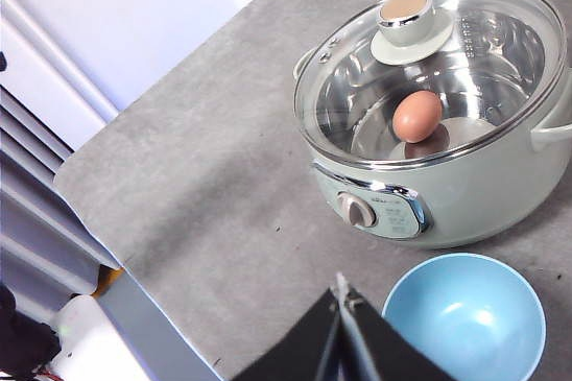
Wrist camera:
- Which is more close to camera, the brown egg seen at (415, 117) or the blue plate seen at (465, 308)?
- The blue plate.
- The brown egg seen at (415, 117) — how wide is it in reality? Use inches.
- Around 1.7 inches.
